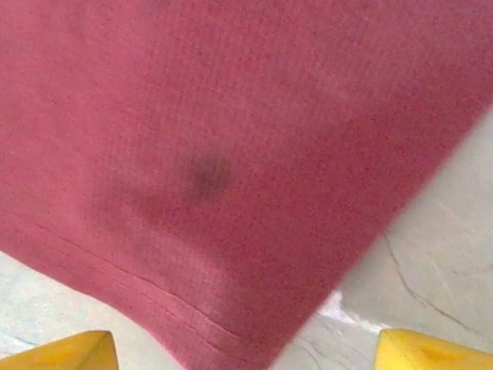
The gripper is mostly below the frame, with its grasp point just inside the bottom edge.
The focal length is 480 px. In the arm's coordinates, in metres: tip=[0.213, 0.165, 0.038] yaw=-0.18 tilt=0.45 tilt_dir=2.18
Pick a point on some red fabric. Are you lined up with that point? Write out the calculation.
Red fabric: pixel (177, 92)
Spot straight below the gripper: (278, 301)
Error right in the picture: about -0.027 m
Error up in the picture: about 0.051 m
Picture right, in the arm's axes = (cos(yaw), sin(yaw)) = (cos(-0.18), sin(-0.18)) = (0.984, -0.179)
Picture up, in the arm's axes = (-sin(yaw), cos(yaw)) = (0.179, 0.984)
Move = error right * picture right + error up * picture up = -0.027 * (0.984, -0.179) + 0.051 * (0.179, 0.984) = (-0.017, 0.055) m
New position = tip + move = (0.213, 0.165) + (-0.017, 0.055) = (0.196, 0.220) m
Distance to move = sqrt((-0.017)^2 + 0.055^2) = 0.058 m
Lined up (within 0.02 m)? 0.058 >= 0.02, so no
